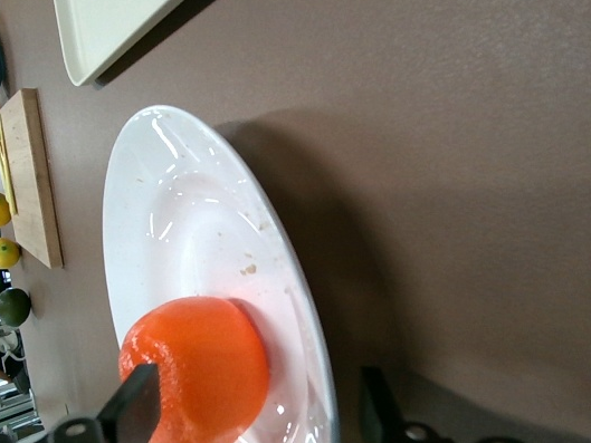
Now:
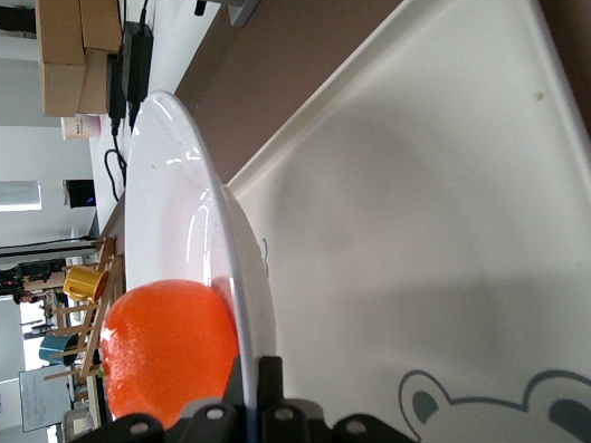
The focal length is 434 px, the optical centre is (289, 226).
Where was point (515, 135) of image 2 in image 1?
out of view
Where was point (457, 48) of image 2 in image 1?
out of view
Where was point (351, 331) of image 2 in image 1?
out of view
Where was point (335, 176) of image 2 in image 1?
out of view
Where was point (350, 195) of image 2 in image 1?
out of view
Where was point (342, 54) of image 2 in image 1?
out of view
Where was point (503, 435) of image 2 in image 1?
out of view
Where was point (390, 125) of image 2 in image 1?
out of view
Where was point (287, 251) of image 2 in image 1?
out of view
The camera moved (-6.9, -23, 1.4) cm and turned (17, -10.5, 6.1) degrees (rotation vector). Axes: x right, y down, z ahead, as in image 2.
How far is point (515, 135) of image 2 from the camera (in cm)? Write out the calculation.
Match in image 1: out of view, so can't triangulate
Estimated depth ≈ 15.1 cm
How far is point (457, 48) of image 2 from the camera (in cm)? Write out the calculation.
Match in image 1: out of view, so can't triangulate
Estimated depth ≈ 17.0 cm
